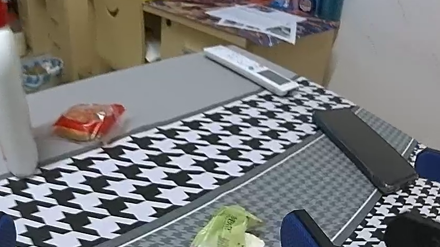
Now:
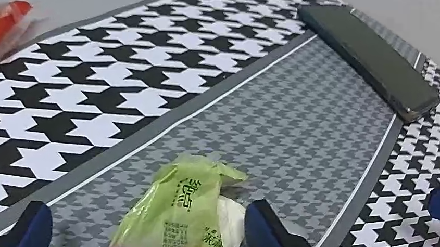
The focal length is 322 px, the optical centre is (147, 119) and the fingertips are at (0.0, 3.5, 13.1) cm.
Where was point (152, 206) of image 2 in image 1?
[213, 226]
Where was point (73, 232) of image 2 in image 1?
out of view
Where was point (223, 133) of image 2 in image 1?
[251, 200]
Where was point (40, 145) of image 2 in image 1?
[139, 201]
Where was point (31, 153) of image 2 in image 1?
[133, 205]
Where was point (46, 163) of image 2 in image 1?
[144, 212]
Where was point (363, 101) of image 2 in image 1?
[352, 180]
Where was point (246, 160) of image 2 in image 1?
[264, 217]
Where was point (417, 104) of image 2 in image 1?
[395, 179]
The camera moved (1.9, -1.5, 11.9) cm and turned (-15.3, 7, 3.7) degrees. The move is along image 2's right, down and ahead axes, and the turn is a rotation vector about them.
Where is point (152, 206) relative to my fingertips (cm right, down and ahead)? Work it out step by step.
Same point in image 1: (213, 226)
Lens distortion: too large to triangulate
Estimated depth: about 10.4 cm
Right of the camera = (x - centre x) * depth / focal length = (152 - 147) * 10.4 / 322 = 0.2 cm
Down from the camera = (y - centre y) * depth / focal length = (206 - 119) * 10.4 / 322 = 2.8 cm
Offset = (right, down, depth) - fingertips = (0.2, 2.8, 10.4) - (0.0, 3.5, 13.1) = (0.2, -0.7, -2.7) cm
Between the fingers? maybe
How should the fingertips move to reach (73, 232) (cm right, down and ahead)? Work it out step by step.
Same point in image 1: out of view, so can't triangulate
Estimated depth: about 13.8 cm
Right of the camera: about -3.4 cm
Down from the camera: about 5.2 cm
Offset = (right, down, depth) - fingertips = (-3.4, 5.2, 13.8) - (0.0, 3.5, 13.1) = (-3.4, 1.7, 0.7) cm
Between the fingers? no
